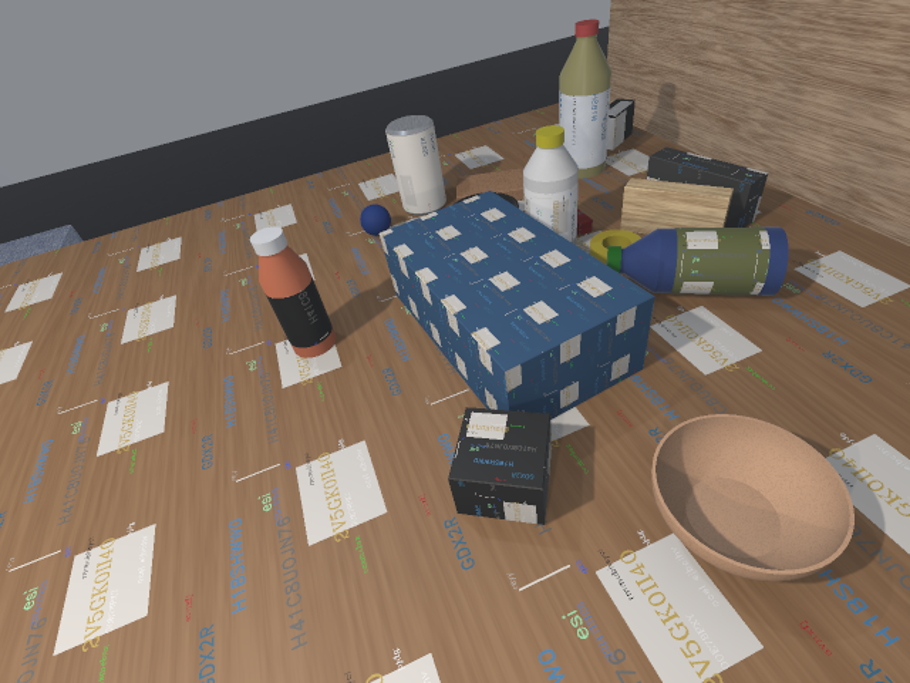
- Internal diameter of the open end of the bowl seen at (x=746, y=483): 0.11 m
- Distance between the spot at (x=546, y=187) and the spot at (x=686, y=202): 0.16 m
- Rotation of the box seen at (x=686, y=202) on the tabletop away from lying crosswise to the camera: 31°
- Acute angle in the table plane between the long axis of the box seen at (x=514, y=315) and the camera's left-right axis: 62°
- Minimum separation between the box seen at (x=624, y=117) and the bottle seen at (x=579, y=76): 0.04 m
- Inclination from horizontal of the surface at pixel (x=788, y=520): 36°
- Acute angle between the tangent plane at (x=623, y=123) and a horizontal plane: 90°
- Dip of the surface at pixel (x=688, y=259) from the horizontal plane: 53°
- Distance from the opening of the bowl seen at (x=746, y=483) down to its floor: 0.04 m
